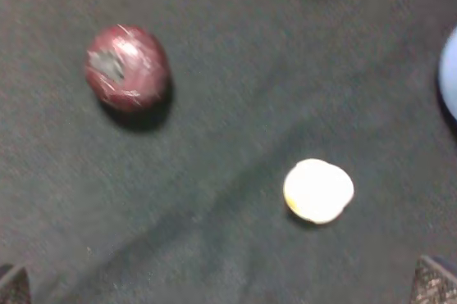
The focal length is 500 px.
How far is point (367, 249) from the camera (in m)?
0.418
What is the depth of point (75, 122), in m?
0.384
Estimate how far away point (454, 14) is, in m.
0.426
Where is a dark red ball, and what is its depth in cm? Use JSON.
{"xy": [127, 66], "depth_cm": 33.7}
